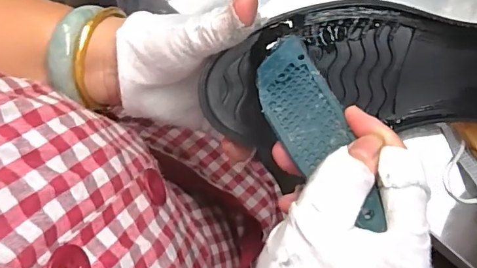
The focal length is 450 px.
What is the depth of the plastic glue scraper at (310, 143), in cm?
22.1
